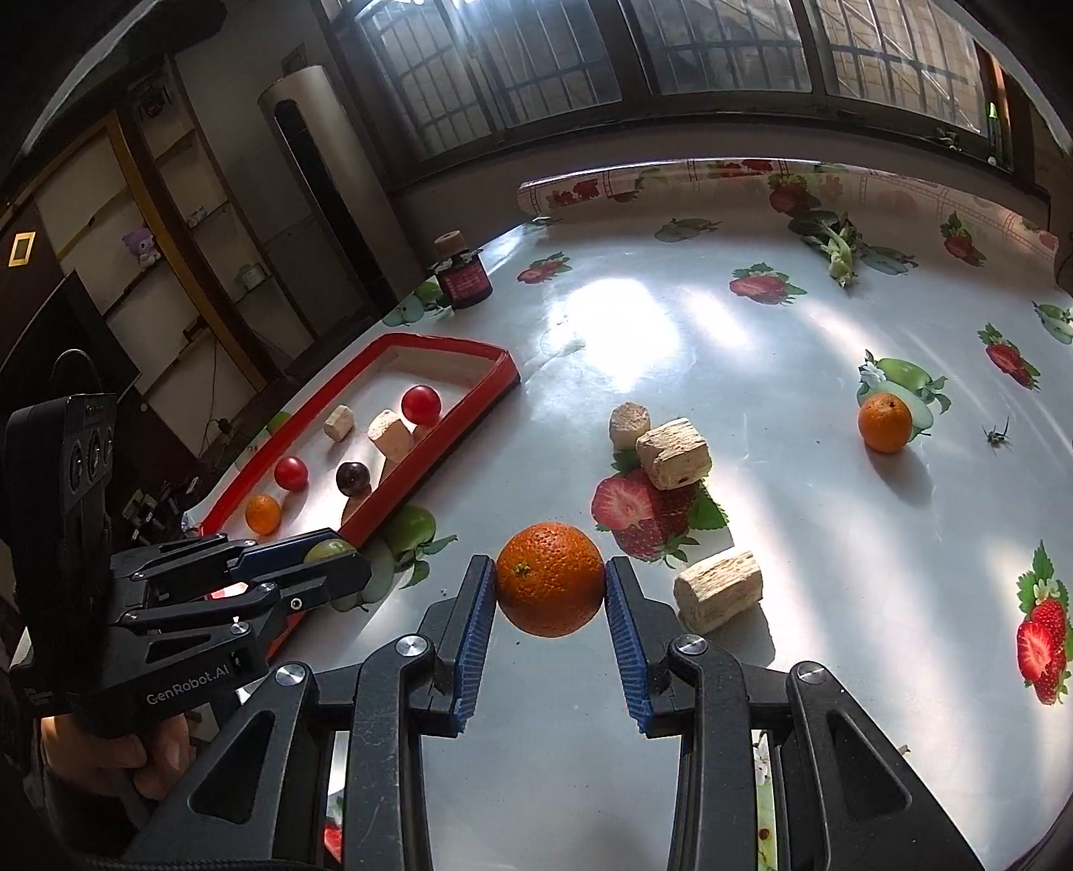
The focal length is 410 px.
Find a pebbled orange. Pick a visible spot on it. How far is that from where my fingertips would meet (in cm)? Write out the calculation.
Where the fingertips would meet: at (550, 575), depth ≈ 12.9 cm
Pebbled orange: at (550, 578), depth ≈ 11.5 cm
Forward = object depth - fingertip depth = 11.5 - 12.9 = -1.4 cm
Right of the fingertips ≈ 0.0 cm
Down from the fingertips ≈ -0.3 cm
Distance = √(forward² + right² + down²) = √((-1.4)² + 0.0² + (-0.3)²) = 1.4 cm
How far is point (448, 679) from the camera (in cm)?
7.4
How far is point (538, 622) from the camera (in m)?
0.116
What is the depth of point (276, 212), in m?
1.421
